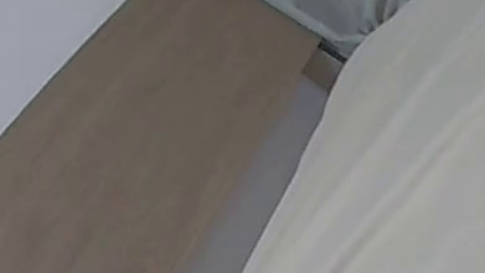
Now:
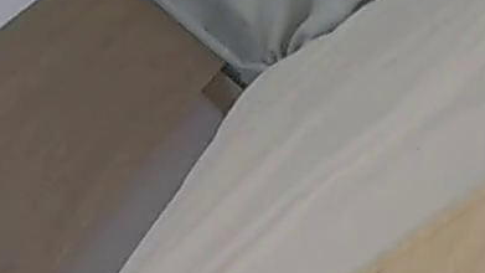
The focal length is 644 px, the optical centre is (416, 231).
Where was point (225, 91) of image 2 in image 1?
[325, 67]
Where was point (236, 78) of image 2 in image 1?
[334, 53]
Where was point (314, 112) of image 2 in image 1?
[432, 65]
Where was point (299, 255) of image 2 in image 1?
[455, 205]
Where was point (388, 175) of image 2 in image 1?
out of view
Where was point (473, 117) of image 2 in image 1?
out of view
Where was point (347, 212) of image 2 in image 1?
out of view
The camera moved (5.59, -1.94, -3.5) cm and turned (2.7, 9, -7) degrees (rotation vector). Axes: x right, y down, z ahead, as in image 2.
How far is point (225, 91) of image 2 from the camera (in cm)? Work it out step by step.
In image 1: (325, 67)
Lens distortion: too large to triangulate
Depth ≈ 147.5 cm
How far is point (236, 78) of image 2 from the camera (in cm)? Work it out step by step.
In image 1: (334, 53)
Lens distortion: too large to triangulate
Depth ≈ 148.9 cm
